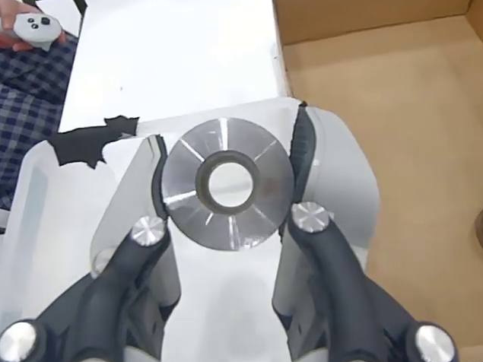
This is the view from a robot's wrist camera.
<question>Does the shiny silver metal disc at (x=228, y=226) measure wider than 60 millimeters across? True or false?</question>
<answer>False.</answer>
